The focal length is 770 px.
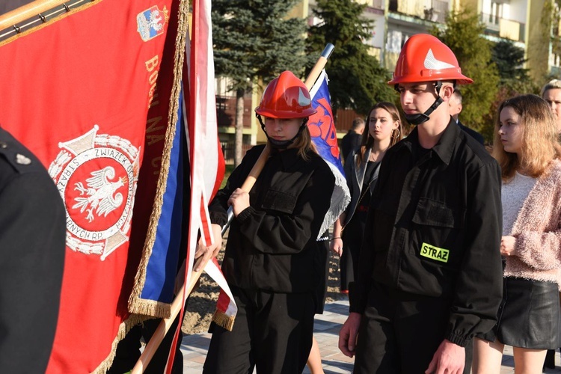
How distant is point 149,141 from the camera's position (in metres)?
3.93

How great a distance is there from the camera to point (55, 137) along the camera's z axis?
11.4ft

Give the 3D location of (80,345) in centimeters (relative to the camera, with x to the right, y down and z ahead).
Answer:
(-93, 74, 359)

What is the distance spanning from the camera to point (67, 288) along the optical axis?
354cm

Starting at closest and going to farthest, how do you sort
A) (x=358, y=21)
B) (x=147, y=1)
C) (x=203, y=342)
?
(x=147, y=1), (x=203, y=342), (x=358, y=21)

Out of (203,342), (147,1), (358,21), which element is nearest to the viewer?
(147,1)

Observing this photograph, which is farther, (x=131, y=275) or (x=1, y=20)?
(x=131, y=275)

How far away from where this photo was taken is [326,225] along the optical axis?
4.59 metres

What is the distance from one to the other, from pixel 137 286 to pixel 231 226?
2.36 feet

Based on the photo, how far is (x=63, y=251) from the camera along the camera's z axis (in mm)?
1598

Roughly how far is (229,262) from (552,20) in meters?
43.7

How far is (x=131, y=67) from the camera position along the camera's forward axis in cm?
376

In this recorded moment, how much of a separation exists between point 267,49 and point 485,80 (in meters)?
9.93

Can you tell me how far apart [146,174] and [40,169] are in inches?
93.4

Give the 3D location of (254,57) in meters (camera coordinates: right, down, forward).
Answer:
(-0.92, -4.62, 27.39)

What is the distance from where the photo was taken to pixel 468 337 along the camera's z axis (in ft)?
10.3

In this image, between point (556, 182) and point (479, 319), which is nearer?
point (479, 319)

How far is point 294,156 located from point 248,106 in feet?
101

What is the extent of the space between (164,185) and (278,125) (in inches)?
31.3

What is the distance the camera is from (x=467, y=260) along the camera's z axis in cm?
317

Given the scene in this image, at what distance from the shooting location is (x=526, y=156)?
441cm

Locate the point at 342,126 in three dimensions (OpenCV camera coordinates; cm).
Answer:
(306, -295, 3778)

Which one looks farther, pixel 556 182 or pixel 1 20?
pixel 556 182
